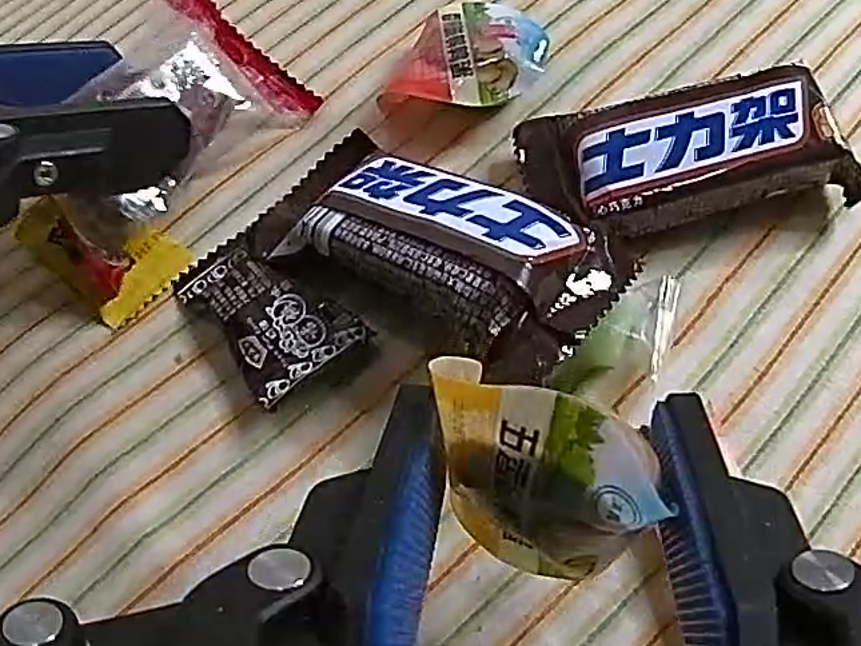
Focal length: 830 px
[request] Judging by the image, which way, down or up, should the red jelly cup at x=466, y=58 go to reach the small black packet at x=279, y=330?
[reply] down
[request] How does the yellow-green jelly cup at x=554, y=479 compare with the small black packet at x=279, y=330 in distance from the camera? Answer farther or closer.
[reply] closer
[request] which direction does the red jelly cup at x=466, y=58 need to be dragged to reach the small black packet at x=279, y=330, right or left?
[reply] left
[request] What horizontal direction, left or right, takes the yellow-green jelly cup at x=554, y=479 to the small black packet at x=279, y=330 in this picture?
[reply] left
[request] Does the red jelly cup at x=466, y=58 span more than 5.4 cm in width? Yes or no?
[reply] no
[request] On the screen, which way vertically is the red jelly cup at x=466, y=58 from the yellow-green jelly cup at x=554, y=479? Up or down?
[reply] up
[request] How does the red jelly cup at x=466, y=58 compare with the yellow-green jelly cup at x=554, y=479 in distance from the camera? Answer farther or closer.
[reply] farther
